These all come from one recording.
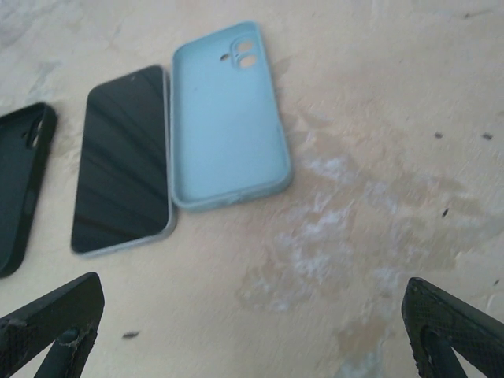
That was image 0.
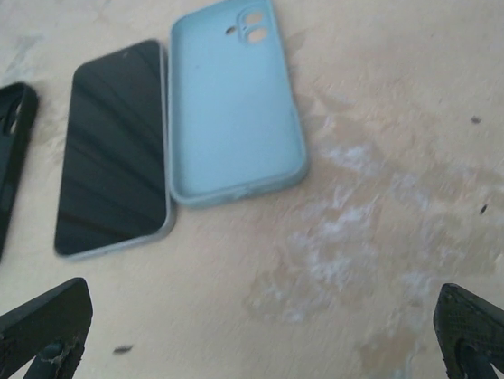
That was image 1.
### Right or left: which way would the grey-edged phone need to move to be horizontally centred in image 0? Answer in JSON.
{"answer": "right"}

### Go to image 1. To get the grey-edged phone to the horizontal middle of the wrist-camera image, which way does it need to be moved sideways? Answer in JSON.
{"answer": "right"}

